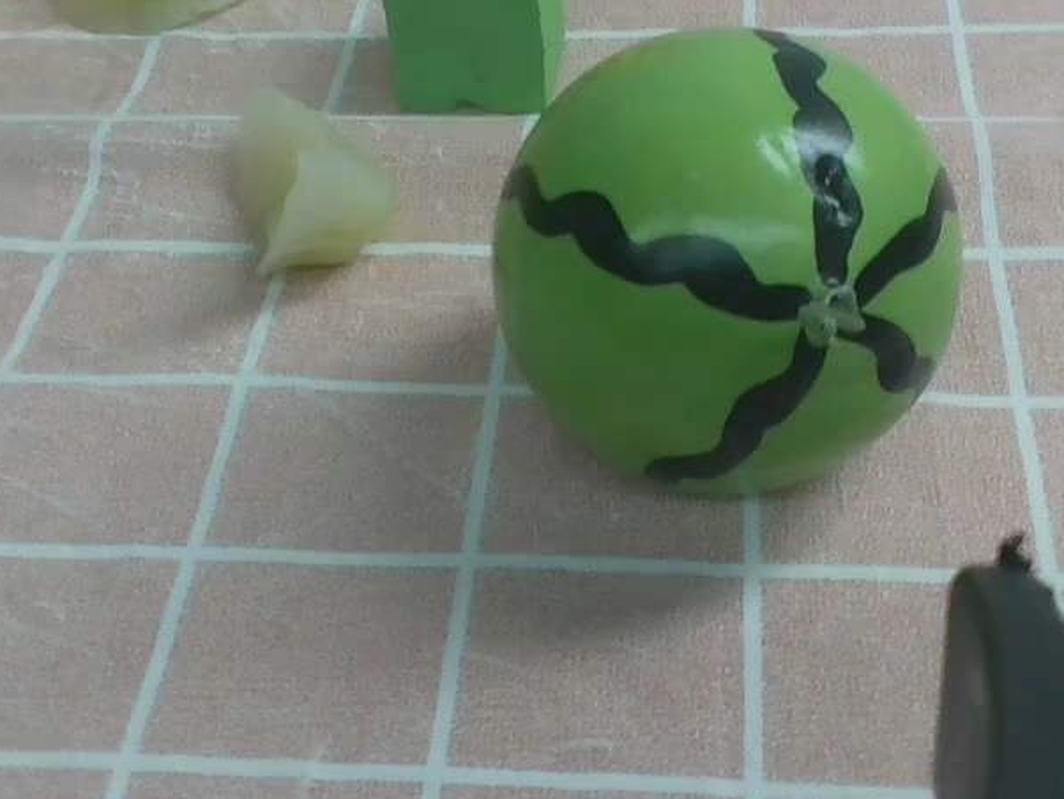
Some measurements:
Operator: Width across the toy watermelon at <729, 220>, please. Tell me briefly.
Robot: To grasp the toy watermelon at <729, 220>, the gripper must open about 7.2 centimeters.
